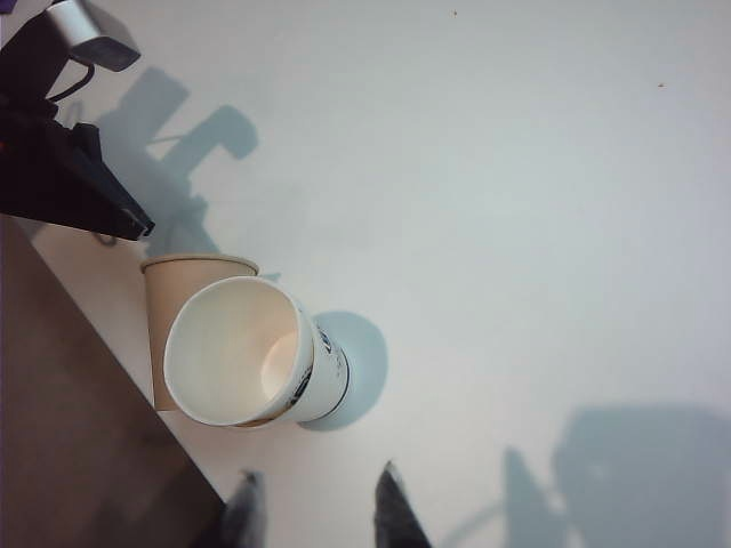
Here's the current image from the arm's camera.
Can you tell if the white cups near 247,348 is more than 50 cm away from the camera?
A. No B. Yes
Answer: A
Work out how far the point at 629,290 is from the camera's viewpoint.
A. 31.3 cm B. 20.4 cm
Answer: A
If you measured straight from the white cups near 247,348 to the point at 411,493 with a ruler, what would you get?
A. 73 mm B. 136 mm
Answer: B
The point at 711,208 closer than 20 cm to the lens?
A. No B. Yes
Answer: A
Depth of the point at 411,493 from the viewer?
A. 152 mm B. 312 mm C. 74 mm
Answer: B
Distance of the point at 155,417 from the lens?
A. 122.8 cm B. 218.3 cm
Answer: A
